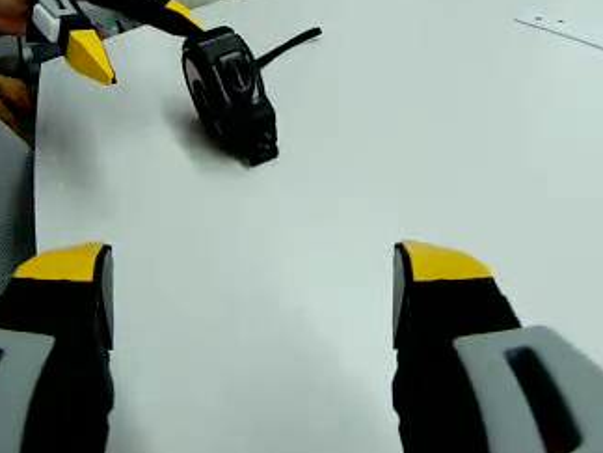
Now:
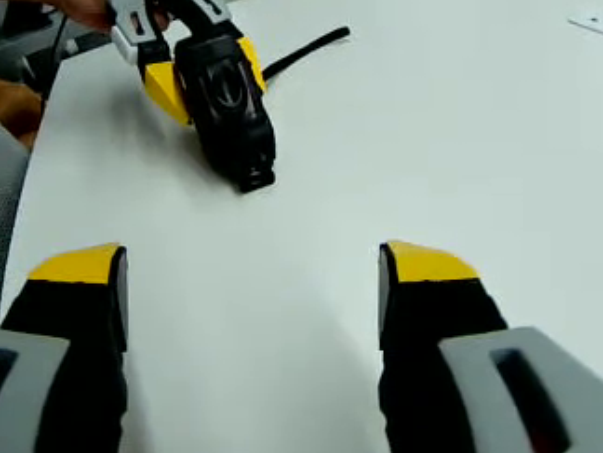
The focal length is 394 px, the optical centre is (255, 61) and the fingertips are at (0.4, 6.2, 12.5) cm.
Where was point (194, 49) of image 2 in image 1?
[206, 44]
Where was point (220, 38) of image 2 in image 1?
[226, 35]
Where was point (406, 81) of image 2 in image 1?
[376, 75]
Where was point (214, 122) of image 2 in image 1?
[227, 105]
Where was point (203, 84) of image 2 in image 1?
[217, 72]
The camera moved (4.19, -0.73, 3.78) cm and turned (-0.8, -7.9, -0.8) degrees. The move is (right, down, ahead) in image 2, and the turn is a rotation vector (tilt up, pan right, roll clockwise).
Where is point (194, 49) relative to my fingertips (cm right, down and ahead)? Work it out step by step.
In image 1: (206, 44)
Lens distortion: small
With the camera's turn undone = (206, 44) rotated by (0.8, 7.9, 0.8) degrees = (261, 38)
Shift in x = 261 - 194 = 67 px
Pixels from centre = 261 - 255 = 6 px
Depth = (focal length · move right - pixels from centre · move ahead) / shift = (394 · 4.19 - 6 · 3.78) / 67 = (1650.86 - 22.68) / 67 = 1628.18 / 67 = 24.3 cm
Right of the camera = (x - centre x) · depth / focal length = (194 - 255) · 24.3 / 394 = -3.8 cm
Down from the camera = (y - centre y) · depth / focal length = (49 - 61) · 24.3 / 394 = -0.7 cm
From the fingertips = (right, down, depth) - fingertips = (-3.8, -0.7, 24.3) - (0.4, 6.2, 12.5) = (-4.2, -6.9, 11.8) cm
Between the fingers? no
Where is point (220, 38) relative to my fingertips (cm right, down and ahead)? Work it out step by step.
In image 1: (226, 35)
Lens distortion: small
With the camera's turn undone = (226, 35) rotated by (0.8, 7.9, 0.8) degrees = (281, 29)
Shift in x = 281 - 220 = 61 px
Pixels from centre = 281 - 255 = 26 px
Depth = (focal length · move right - pixels from centre · move ahead) / shift = (394 · 4.19 - 26 · 3.78) / 61 = (1650.86 - 98.28) / 61 = 1552.58 / 61 = 25.5 cm
Right of the camera = (x - centre x) · depth / focal length = (220 - 255) · 25.5 / 394 = -2.3 cm
Down from the camera = (y - centre y) · depth / focal length = (38 - 61) · 25.5 / 394 = -1.5 cm
From the fingertips = (right, down, depth) - fingertips = (-2.3, -1.5, 25.5) - (0.4, 6.2, 12.5) = (-2.7, -7.7, 13.0) cm
Between the fingers? no
